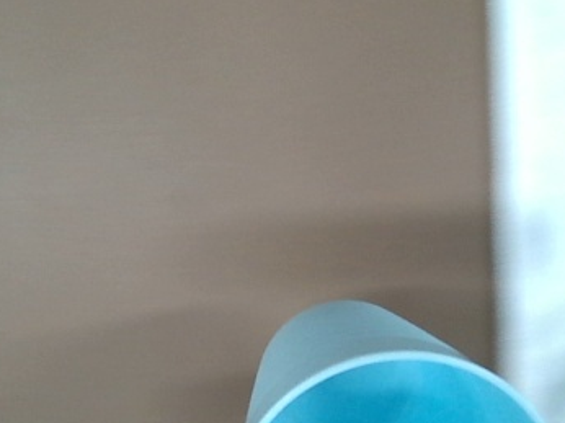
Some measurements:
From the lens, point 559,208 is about 11.0 inches away.
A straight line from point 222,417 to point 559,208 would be 6.9 inches long.
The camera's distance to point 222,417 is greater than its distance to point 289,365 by 3.9 inches.
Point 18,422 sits 10.7 inches from the camera.
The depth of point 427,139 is 11.0 inches.
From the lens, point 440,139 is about 11.0 inches away.
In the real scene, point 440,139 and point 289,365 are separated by 5.7 inches, point to point.
